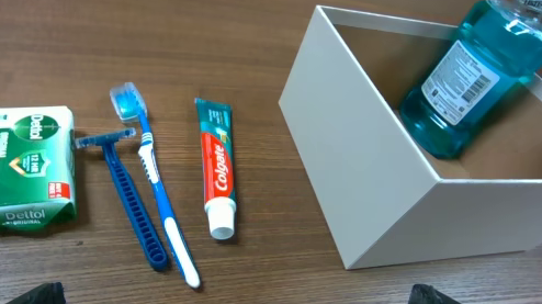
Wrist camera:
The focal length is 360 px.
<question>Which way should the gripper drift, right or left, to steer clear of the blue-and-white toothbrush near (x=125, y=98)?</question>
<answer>right</answer>
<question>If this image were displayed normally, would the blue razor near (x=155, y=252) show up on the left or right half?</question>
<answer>left</answer>
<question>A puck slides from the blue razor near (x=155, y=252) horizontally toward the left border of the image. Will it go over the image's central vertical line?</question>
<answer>no</answer>
